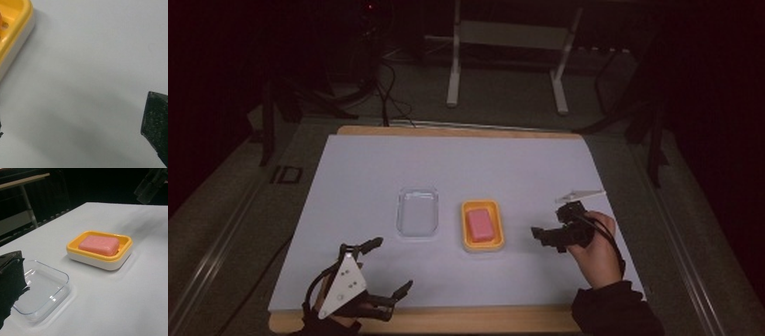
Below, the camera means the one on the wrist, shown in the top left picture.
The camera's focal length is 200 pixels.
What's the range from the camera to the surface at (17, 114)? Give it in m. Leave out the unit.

0.188

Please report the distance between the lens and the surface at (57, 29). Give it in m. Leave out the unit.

0.230

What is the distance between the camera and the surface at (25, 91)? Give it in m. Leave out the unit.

0.198

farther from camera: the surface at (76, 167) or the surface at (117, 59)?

surface at (117, 59)

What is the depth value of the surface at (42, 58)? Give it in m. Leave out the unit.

0.214

